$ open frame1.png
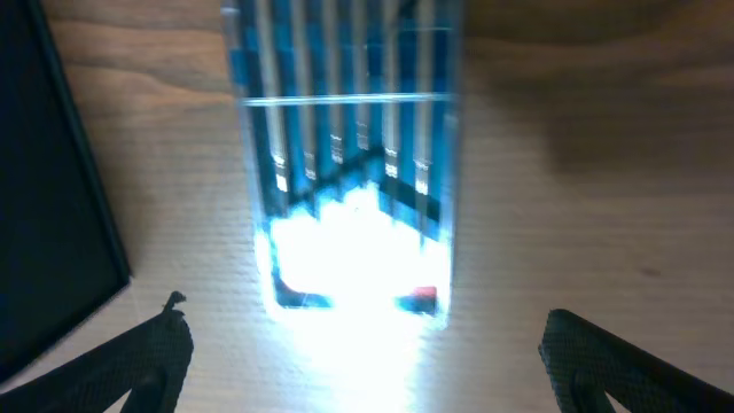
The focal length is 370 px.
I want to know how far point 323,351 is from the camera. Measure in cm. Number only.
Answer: 17.4
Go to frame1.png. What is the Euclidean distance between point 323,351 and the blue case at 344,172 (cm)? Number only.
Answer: 8.7
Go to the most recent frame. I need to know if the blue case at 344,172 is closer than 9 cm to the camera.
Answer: No.
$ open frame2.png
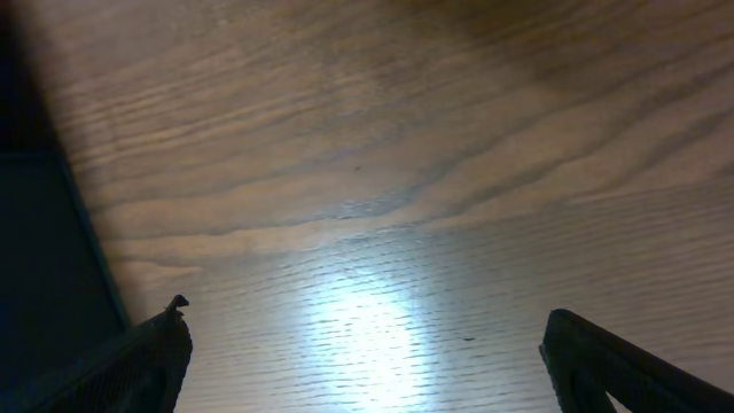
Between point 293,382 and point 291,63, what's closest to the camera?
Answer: point 291,63
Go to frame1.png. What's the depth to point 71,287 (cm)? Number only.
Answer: 14.3
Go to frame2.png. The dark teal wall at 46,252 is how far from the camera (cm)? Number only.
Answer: 21.5
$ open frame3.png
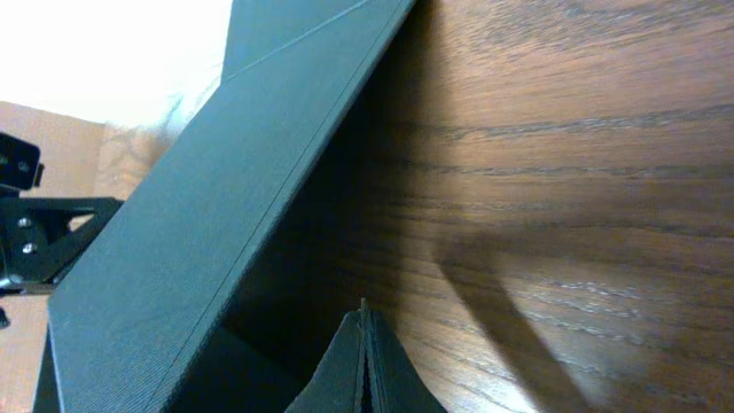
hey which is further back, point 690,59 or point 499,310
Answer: point 499,310
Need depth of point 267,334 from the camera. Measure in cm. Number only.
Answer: 18.9
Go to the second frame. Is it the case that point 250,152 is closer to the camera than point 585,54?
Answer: No.
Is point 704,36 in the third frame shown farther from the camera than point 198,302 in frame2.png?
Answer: No.
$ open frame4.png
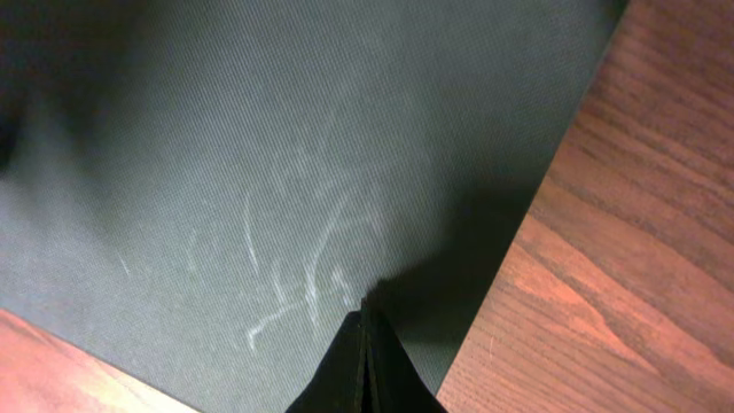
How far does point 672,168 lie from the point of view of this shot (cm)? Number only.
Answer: 15.6
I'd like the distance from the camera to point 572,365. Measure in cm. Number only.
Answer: 17.4
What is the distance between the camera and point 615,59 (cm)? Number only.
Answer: 15.4
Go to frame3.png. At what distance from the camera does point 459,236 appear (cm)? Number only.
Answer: 11.4
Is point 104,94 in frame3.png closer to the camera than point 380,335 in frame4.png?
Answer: No.
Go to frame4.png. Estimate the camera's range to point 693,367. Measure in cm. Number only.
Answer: 16.5
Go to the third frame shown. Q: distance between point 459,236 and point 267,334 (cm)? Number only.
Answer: 12.2
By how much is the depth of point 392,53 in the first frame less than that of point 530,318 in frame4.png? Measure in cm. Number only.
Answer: 4.9
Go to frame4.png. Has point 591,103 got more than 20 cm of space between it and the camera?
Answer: No.
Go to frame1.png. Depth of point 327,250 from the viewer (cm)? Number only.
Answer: 15.5
